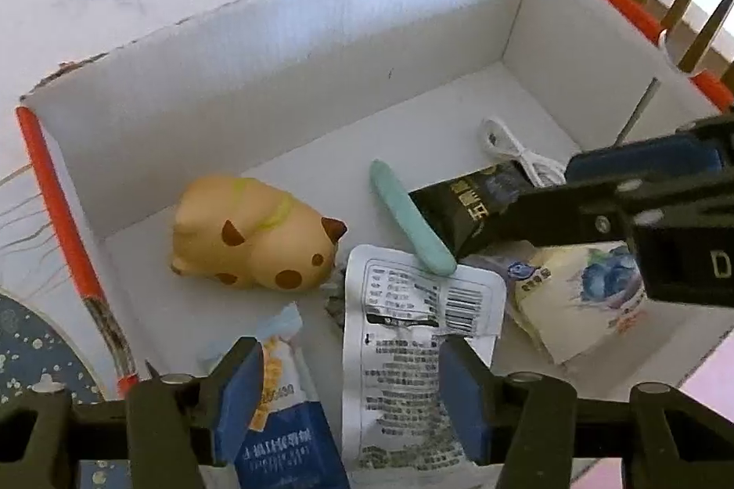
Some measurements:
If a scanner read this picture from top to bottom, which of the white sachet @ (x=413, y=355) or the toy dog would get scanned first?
The toy dog

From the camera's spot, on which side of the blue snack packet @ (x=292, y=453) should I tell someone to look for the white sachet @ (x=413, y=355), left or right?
Right

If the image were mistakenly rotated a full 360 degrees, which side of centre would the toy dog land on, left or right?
Left

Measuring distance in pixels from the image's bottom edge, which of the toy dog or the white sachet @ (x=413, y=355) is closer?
The white sachet

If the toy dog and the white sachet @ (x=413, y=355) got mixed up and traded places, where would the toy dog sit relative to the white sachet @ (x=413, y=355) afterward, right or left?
Right

